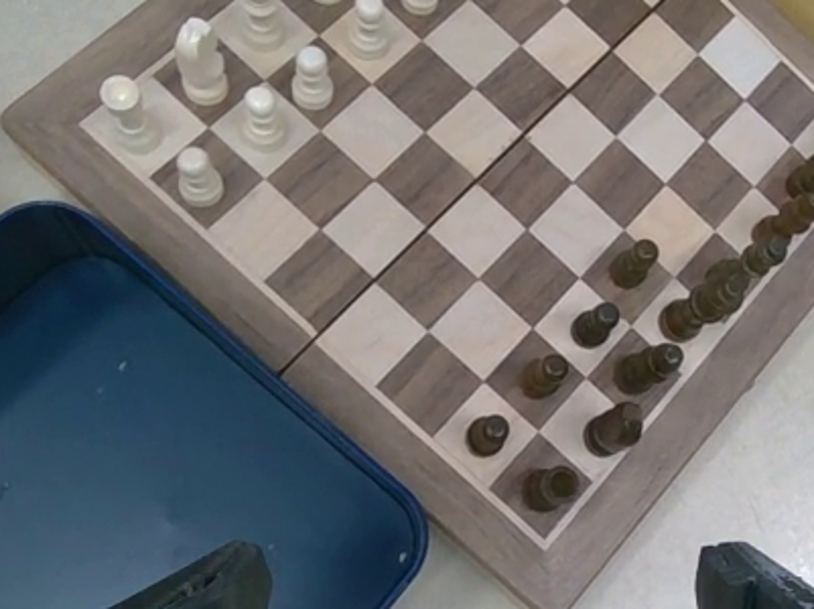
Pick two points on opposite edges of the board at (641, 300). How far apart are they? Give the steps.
Actual size ≈ 14.2 cm
Edges: (497, 164), (740, 394)
Size in pixels = √((740 − 497)² + (394 − 164)²) = 335 px
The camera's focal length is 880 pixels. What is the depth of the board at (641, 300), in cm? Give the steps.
Depth = focal length × actual size ÷ size in pixels = 880 × 14.2 ÷ 335 = 37.3 cm
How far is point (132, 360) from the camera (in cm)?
34.0
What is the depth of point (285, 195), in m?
0.34
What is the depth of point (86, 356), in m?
0.34
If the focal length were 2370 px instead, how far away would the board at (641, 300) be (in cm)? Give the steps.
Depth = focal length × actual size ÷ size in pixels = 2370 × 14.2 ÷ 335 = 100.5 cm
